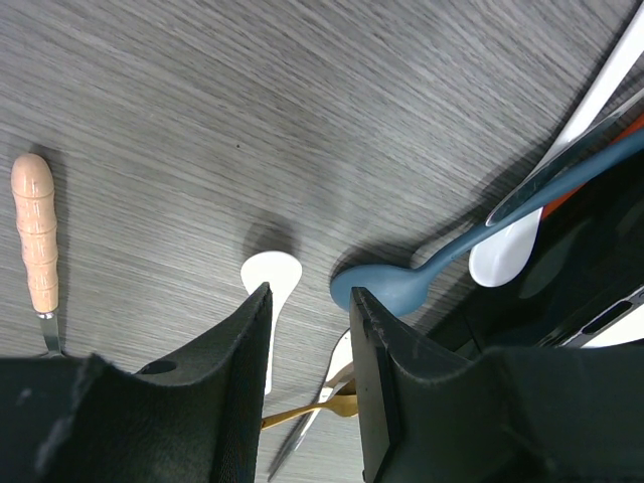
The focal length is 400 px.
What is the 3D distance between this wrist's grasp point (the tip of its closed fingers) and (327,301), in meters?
0.046

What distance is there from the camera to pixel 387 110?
0.133 metres

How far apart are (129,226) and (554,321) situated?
16.8 cm

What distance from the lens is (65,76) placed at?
0.117 m

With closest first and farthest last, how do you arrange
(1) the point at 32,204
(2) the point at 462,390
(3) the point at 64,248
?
1. (2) the point at 462,390
2. (1) the point at 32,204
3. (3) the point at 64,248

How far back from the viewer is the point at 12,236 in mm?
152

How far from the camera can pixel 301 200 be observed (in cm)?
15.4

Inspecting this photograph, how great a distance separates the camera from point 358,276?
6.71 inches

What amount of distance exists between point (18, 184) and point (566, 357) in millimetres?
154

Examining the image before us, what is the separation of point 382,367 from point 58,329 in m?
0.176

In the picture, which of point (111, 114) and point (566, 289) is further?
point (566, 289)

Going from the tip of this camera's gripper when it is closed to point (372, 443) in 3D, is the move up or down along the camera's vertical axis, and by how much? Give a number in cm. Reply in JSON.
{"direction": "down", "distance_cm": 2.8}

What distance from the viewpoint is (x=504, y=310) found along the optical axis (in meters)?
0.174

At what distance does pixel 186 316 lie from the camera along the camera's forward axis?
19.1cm

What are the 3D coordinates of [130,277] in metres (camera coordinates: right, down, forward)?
(-0.084, 0.015, 0.171)

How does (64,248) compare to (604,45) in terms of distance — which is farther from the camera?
(64,248)

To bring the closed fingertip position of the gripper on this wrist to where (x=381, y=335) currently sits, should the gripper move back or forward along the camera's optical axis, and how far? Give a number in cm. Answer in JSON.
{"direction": "back", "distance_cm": 5.5}

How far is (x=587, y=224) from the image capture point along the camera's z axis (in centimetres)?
15.4

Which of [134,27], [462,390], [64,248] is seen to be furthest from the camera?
[64,248]

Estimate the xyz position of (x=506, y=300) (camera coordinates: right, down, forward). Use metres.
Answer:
(0.082, 0.025, 0.175)

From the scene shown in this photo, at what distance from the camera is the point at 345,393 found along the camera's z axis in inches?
9.70

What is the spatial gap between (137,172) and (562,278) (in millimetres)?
165

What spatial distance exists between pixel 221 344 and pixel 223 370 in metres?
0.019

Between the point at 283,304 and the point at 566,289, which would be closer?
the point at 566,289

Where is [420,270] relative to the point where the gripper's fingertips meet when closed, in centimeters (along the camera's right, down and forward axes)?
(4.4, -0.7, 1.7)

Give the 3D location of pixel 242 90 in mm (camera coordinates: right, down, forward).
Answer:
(-26, -48, 124)

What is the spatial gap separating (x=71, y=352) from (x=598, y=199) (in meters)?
0.252
